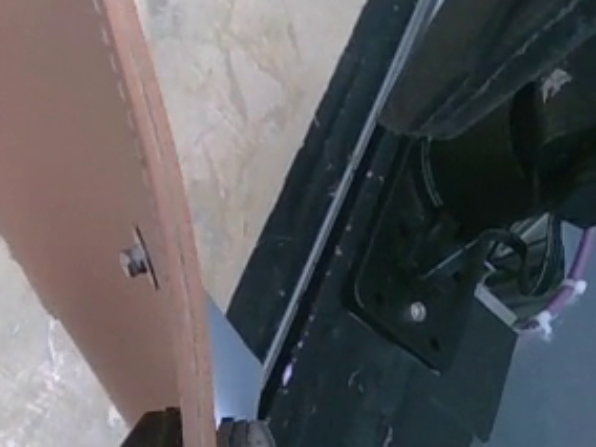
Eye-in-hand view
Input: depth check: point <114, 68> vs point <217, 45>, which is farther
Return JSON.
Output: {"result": "point <217, 45>"}
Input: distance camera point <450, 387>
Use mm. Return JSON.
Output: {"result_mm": 447}
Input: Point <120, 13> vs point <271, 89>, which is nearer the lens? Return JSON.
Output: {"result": "point <120, 13>"}
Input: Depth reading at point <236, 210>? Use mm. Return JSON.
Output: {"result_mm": 398}
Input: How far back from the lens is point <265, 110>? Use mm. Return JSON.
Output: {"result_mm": 423}
